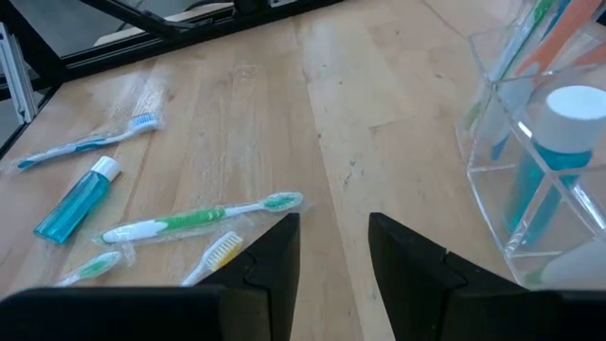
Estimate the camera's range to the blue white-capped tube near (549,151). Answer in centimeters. 14.2 cm from the camera.
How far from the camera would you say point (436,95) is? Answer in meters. 0.290 m.
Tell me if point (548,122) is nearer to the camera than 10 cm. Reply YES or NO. NO.
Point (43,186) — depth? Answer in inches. Close to 13.4 in.
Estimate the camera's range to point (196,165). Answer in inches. That's 12.0 in.
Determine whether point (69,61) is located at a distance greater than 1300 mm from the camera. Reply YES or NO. NO.
